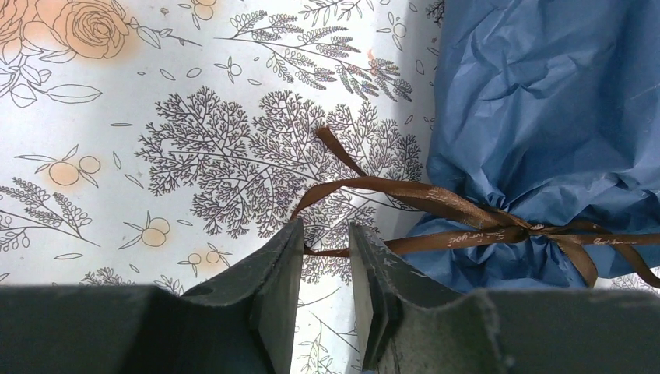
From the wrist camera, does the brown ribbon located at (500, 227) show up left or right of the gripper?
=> Right
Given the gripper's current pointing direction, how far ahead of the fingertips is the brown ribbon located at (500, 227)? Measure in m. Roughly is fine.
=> 0.01 metres
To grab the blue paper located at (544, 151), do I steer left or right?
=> Right
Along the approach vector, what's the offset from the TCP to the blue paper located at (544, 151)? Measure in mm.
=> 35 millimetres
